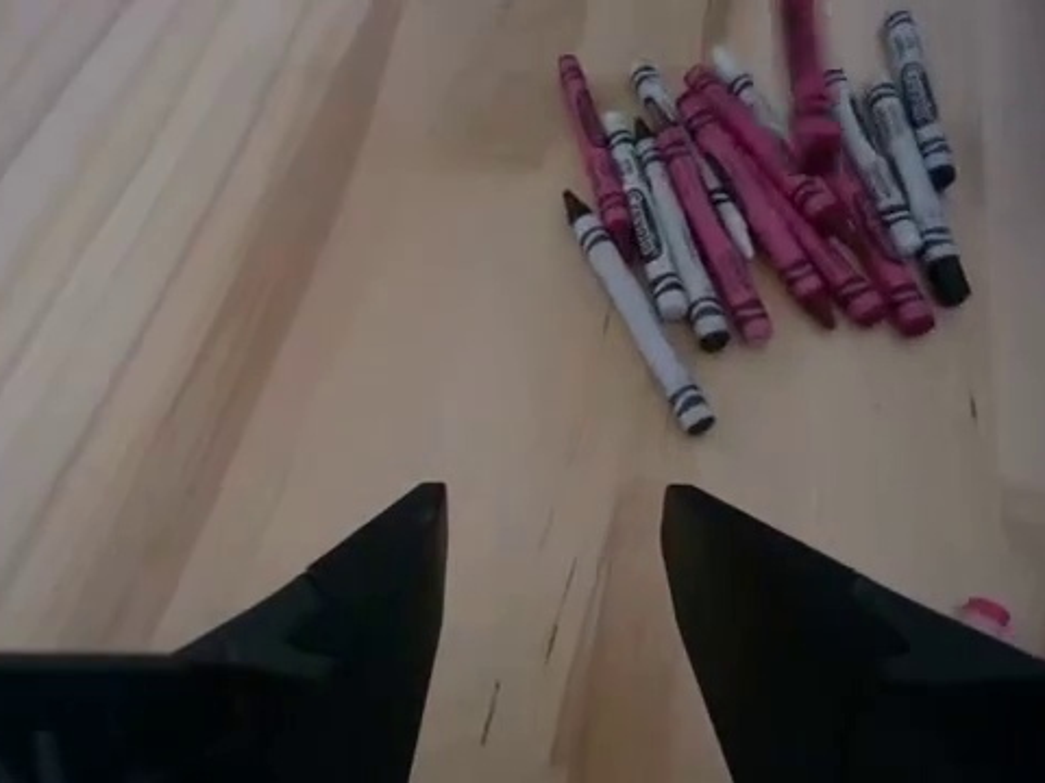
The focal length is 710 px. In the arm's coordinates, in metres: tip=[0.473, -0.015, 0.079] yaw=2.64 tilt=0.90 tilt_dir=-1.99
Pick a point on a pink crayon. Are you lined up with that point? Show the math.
Pink crayon: pixel (615, 216)
Spot straight below the gripper: (570, 633)
Offset right in the picture ≈ 0.020 m
Offset up in the picture ≈ 0.123 m
Picture right, in the arm's axes = (cos(yaw), sin(yaw)) = (cos(2.64), sin(2.64)) = (-0.877, 0.481)
Picture up, in the arm's axes = (-sin(yaw), cos(yaw)) = (-0.481, -0.877)
Move = offset right × picture right + offset up × picture up = 0.020 × (-0.877, 0.481) + 0.123 × (-0.481, -0.877) = (-0.077, -0.098) m
Goal = tip + move = (0.473, -0.015) + (-0.077, -0.098) = (0.396, -0.113) m
Distance to move = √((-0.077)² + (-0.098)²) = 0.125 m
Lined up (within 0.02 m)? 0.125 ≥ 0.02, so no
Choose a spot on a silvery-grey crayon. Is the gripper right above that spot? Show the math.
Silvery-grey crayon: pixel (689, 403)
Spot straight below the gripper: (570, 633)
Offset right in the picture ≈ 0.035 m
Offset up in the picture ≈ 0.057 m
Picture right, in the arm's axes = (cos(yaw), sin(yaw)) = (cos(2.64), sin(2.64)) = (-0.877, 0.481)
Picture up, in the arm's axes = (-sin(yaw), cos(yaw)) = (-0.481, -0.877)
Move = offset right × picture right + offset up × picture up = 0.035 × (-0.877, 0.481) + 0.057 × (-0.481, -0.877) = (-0.058, -0.033) m
Goal = tip + move = (0.473, -0.015) + (-0.058, -0.033) = (0.415, -0.048) m
Distance to move = √((-0.058)² + (-0.033)²) = 0.067 m
Lined up (within 0.02 m)? 0.067 ≥ 0.02, so no
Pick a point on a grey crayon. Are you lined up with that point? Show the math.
Grey crayon: pixel (706, 312)
Spot straight below the gripper: (570, 633)
Offset right in the picture ≈ 0.044 m
Offset up in the picture ≈ 0.086 m
Picture right, in the arm's axes = (cos(yaw), sin(yaw)) = (cos(2.64), sin(2.64)) = (-0.877, 0.481)
Picture up, in the arm's axes = (-sin(yaw), cos(yaw)) = (-0.481, -0.877)
Move = offset right × picture right + offset up × picture up = 0.044 × (-0.877, 0.481) + 0.086 × (-0.481, -0.877) = (-0.080, -0.054) m
Goal = tip + move = (0.473, -0.015) + (-0.080, -0.054) = (0.393, -0.069) m
Distance to move = √((-0.080)² + (-0.054)²) = 0.097 m
Lined up (within 0.02 m)? 0.097 ≥ 0.02, so no
